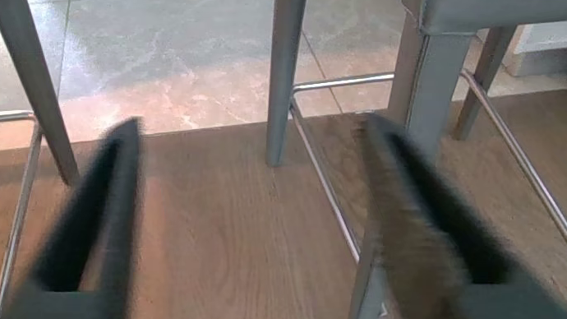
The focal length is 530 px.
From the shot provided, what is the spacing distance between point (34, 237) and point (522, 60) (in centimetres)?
108.6

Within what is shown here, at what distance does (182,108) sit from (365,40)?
520 mm

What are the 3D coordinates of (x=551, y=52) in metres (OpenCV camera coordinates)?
(0.584, -0.237, 1.231)

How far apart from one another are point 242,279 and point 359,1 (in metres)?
0.95

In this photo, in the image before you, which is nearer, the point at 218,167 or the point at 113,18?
the point at 218,167

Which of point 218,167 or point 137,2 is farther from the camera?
point 137,2

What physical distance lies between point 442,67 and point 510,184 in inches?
27.92

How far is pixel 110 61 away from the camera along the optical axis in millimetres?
1252

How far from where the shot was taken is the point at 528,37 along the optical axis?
1.16 metres

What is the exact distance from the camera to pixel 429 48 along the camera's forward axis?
406mm

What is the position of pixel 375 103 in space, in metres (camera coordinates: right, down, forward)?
(0.201, -0.126, 1.204)

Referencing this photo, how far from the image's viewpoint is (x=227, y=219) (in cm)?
94.2

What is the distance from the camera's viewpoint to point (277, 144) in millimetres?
1001

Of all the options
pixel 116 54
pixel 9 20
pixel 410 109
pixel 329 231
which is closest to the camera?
pixel 410 109

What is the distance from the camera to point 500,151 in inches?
43.78

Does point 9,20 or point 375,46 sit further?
point 375,46

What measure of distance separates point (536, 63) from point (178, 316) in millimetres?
966

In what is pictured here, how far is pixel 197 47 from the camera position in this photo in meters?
1.31

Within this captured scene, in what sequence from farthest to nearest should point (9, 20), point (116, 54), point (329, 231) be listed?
point (116, 54) > point (329, 231) > point (9, 20)

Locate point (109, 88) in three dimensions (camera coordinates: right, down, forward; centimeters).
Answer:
(-40.0, -16.5, 117.8)

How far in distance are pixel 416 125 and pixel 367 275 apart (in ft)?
0.75

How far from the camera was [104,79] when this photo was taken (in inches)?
47.34

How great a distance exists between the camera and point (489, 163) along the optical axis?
1088mm
